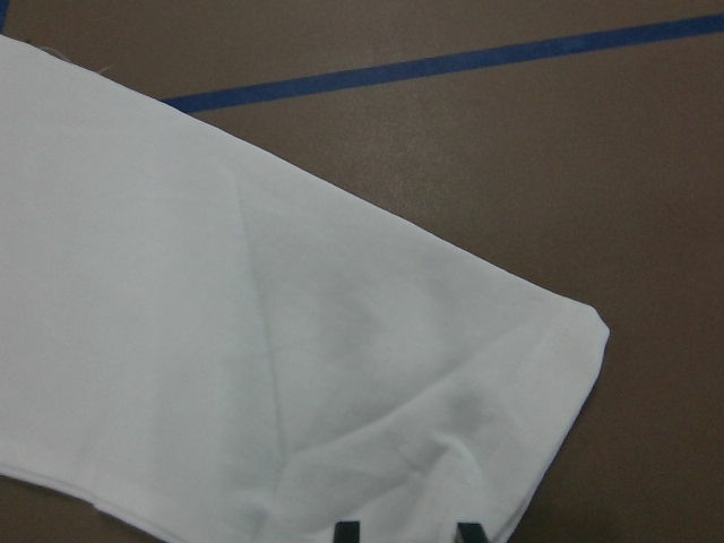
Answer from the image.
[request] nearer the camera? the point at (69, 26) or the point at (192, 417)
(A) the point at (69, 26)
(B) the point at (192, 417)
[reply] B
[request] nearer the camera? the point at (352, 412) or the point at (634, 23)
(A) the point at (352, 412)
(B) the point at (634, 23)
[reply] A
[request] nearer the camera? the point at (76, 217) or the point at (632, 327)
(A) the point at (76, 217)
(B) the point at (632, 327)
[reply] B
